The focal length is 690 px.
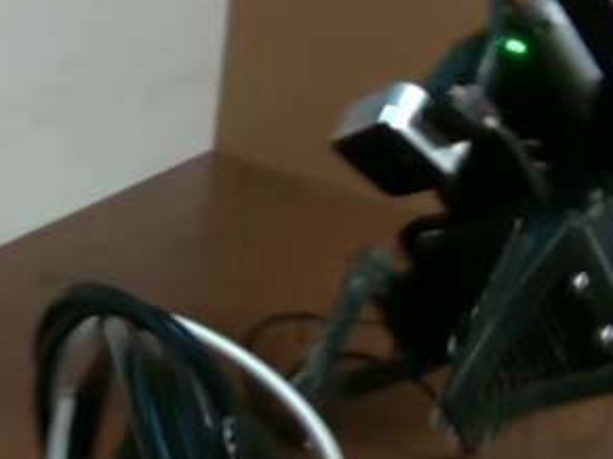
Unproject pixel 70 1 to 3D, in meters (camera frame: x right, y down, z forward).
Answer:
(-0.237, -0.231, 0.656)

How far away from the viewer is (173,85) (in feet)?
2.927

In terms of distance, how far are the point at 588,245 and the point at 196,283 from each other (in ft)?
1.608

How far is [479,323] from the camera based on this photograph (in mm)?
240

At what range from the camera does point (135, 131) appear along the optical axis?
843mm

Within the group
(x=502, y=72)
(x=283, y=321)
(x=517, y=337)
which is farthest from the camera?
(x=283, y=321)

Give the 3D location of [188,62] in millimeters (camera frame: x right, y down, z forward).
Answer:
(-161, -227, 911)

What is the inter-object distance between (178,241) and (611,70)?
1.741ft

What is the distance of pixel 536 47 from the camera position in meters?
0.314

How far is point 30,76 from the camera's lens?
2.082 ft

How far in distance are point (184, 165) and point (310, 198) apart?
19.2cm

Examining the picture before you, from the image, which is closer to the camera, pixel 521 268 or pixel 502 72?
pixel 521 268

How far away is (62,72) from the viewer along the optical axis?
0.677 meters

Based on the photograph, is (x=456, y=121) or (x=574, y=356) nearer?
(x=574, y=356)

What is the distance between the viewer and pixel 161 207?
33.05 inches

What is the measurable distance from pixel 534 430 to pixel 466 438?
1.257ft

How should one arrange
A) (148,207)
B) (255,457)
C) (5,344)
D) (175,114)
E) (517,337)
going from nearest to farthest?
(255,457) → (517,337) → (5,344) → (148,207) → (175,114)

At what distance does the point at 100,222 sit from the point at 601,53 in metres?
0.584

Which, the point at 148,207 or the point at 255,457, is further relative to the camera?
the point at 148,207

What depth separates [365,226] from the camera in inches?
35.83

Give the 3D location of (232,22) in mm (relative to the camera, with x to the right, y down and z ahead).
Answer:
(-107, -298, 973)

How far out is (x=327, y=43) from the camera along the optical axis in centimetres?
93.4

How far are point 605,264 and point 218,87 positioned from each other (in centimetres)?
83.0
